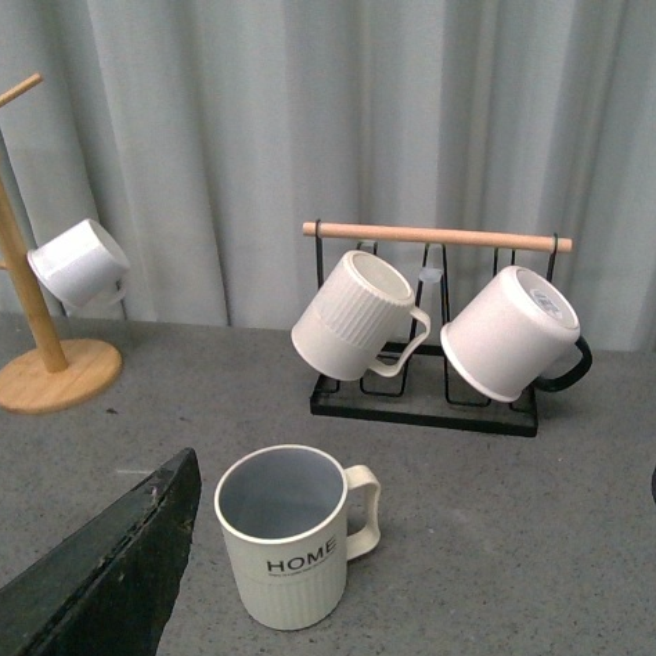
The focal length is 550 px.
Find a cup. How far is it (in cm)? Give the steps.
Position in the image: (278, 501)
Edges: (283, 446), (330, 612)
Size in pixels = √((330 - 283)² + (612 - 446)²) = 173 px
True size ≈ 11.7 cm
Depth = focal length × true size / size in pixels = 550 × 11.7 / 173 = 37.2 cm
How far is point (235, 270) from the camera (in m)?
0.685
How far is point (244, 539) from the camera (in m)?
0.317
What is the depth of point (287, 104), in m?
0.556
